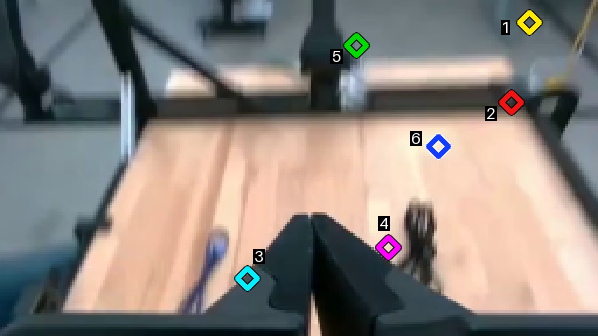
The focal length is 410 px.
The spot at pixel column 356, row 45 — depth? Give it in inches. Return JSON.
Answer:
{"result_in": 100.7}
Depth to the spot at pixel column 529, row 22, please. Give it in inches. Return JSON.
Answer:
{"result_in": 104.6}
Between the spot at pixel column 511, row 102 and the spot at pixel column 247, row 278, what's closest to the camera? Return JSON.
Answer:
{"result": "spot at pixel column 247, row 278"}
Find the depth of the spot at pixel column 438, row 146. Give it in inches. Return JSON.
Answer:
{"result_in": 28.1}
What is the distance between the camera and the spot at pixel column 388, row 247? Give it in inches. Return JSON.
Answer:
{"result_in": 22.6}
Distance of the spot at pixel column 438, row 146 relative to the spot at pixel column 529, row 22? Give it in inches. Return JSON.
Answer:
{"result_in": 96.7}
